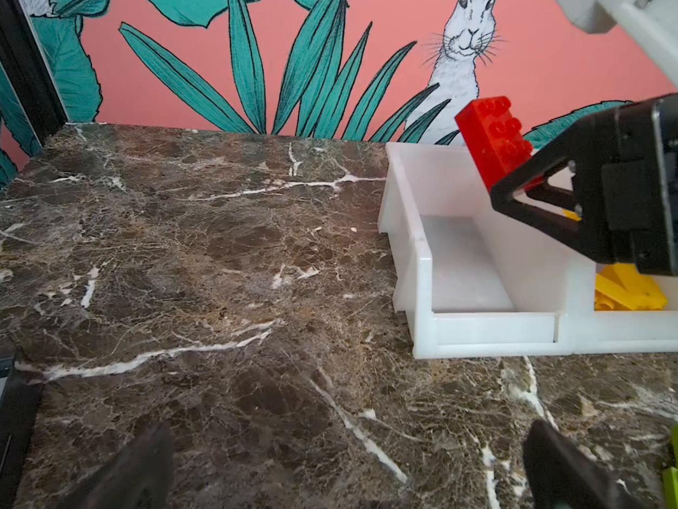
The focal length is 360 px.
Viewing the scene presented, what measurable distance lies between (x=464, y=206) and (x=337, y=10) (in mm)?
266

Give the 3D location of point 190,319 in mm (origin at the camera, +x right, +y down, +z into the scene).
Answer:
(-115, 46, 288)

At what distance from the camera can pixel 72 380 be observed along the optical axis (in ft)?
0.821

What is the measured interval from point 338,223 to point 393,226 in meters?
0.061

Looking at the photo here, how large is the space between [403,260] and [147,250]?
0.227 metres

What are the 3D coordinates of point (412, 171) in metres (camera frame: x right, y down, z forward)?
(0.072, -0.077, 0.353)

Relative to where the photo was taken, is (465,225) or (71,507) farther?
(465,225)

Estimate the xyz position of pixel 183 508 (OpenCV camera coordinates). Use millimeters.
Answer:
(-86, 130, 211)

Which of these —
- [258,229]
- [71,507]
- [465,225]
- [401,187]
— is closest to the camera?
[71,507]

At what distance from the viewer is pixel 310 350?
28.0 centimetres

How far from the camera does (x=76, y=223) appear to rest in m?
0.344

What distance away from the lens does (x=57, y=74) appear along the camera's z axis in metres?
0.451

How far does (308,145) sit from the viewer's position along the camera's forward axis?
47.2cm

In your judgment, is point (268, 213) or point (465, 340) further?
point (268, 213)

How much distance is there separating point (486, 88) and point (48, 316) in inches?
21.34

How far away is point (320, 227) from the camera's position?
37.1 centimetres

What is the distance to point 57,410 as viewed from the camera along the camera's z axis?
238 millimetres

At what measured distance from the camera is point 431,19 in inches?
17.06

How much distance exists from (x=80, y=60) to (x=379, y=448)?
52.5 cm

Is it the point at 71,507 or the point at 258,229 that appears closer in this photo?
the point at 71,507

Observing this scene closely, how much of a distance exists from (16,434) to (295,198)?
0.896ft

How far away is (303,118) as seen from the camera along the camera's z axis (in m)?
0.508

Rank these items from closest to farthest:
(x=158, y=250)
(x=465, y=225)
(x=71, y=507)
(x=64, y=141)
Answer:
1. (x=71, y=507)
2. (x=158, y=250)
3. (x=465, y=225)
4. (x=64, y=141)
